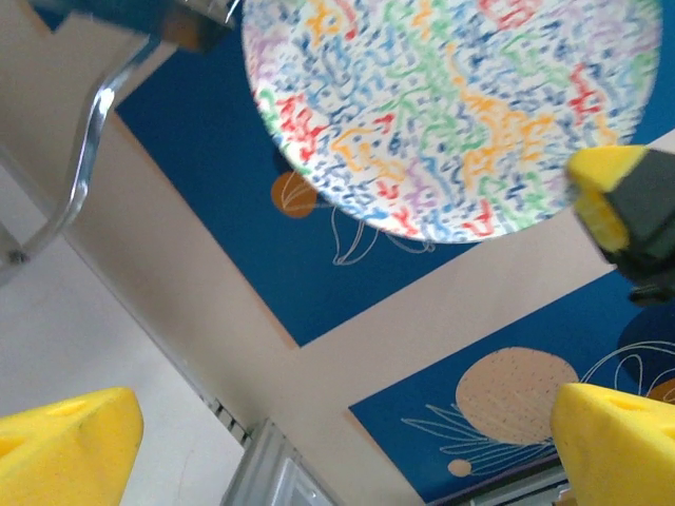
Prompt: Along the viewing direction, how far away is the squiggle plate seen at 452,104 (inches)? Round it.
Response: It's roughly 10 in from the lens.

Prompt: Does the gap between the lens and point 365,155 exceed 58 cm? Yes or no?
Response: no

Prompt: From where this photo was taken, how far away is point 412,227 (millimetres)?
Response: 250 mm or so.

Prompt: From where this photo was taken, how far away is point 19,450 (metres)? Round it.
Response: Roughly 0.07 m.

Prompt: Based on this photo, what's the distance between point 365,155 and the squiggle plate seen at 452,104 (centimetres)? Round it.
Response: The distance is about 6 cm.

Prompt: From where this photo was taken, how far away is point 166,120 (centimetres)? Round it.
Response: Its depth is about 54 cm.

